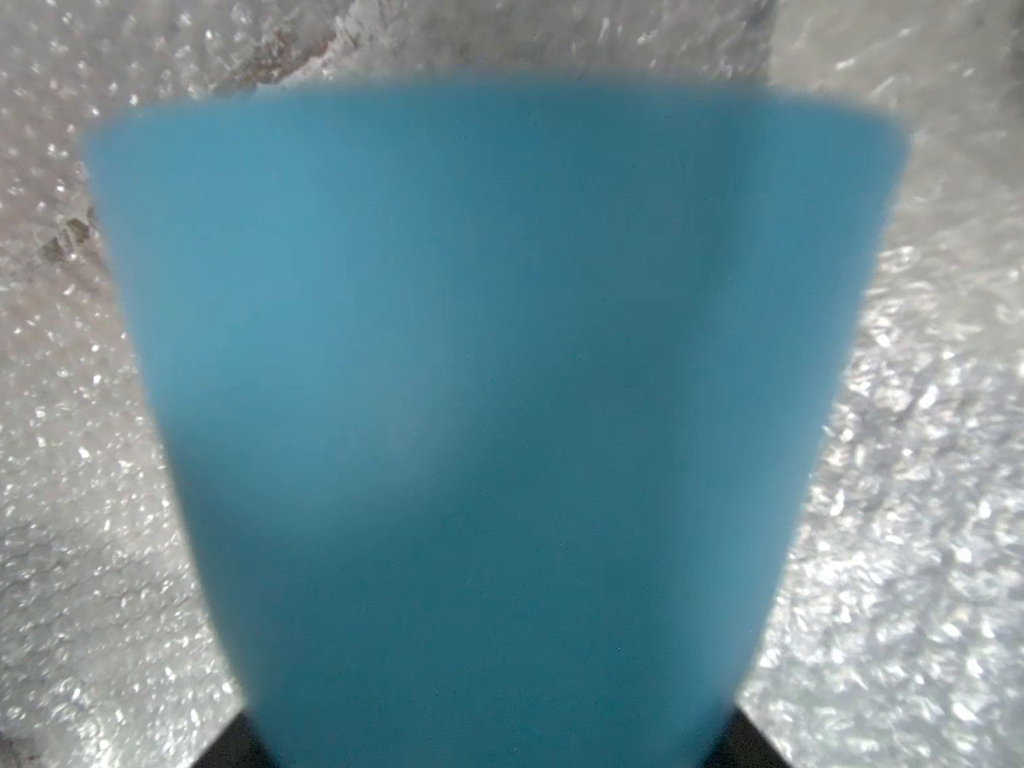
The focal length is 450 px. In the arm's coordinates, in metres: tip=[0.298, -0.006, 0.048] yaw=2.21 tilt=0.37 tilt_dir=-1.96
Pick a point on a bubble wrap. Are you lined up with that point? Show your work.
Bubble wrap: at (19, 467)
Spot straight below the gripper: (532, 558)
Offset right in the image ≈ -0.196 m
Offset up in the image ≈ 0.014 m
Image right, in the arm's axes = (cos(yaw), sin(yaw)) = (cos(2.21), sin(2.21)) = (-0.597, 0.803)
Image up, in the arm's axes = (-sin(yaw), cos(yaw)) = (-0.803, -0.597)
Move = offset right × image right + offset up × image up = -0.196 × (-0.597, 0.803) + 0.014 × (-0.803, -0.597) = (0.106, -0.166) m
Goal = tip + move = (0.298, -0.006) + (0.106, -0.166) = (0.404, -0.172) m
Length of the move = √(0.106² + (-0.166)²) = 0.197 m
Lined up (within 0.02 m)? 0.197 ≥ 0.02, so no
